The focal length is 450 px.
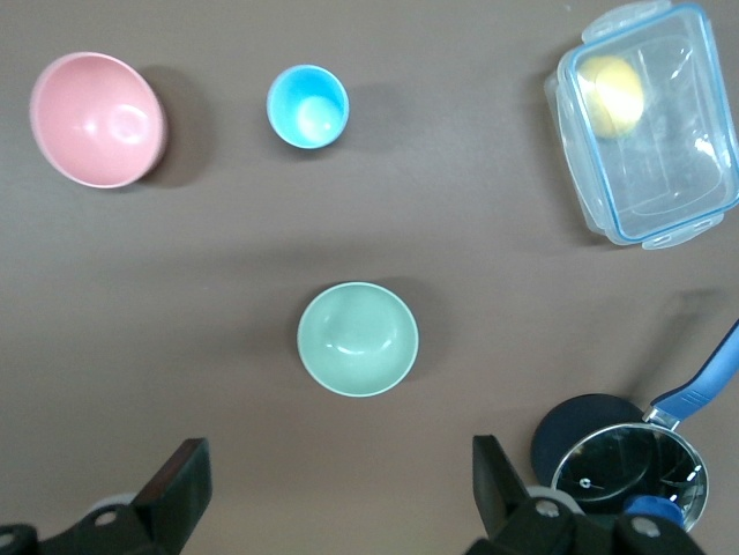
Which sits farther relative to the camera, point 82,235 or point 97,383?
point 97,383

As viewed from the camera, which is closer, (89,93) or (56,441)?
(89,93)

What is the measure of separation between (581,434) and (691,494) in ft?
0.50

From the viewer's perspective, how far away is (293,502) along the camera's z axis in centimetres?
60.3

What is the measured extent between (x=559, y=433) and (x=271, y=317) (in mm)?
371

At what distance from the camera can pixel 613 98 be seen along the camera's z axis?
0.45 meters

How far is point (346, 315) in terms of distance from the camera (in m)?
0.55

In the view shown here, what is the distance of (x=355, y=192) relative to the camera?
52.4cm

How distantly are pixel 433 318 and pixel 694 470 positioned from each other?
33.5 cm

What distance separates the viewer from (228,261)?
0.54 meters

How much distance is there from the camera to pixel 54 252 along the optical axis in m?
0.55

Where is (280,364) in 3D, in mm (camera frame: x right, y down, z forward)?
(-117, 108, 568)

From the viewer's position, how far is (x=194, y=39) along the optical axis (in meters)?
0.50

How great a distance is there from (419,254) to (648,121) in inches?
10.93

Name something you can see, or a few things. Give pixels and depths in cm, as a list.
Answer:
- sage-green bowl (358, 339): 55.5 cm

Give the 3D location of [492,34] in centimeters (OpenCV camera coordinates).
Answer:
(13.2, -26.9, 48.7)

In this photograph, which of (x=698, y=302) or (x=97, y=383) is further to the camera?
(x=97, y=383)

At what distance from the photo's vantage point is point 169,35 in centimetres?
49.6
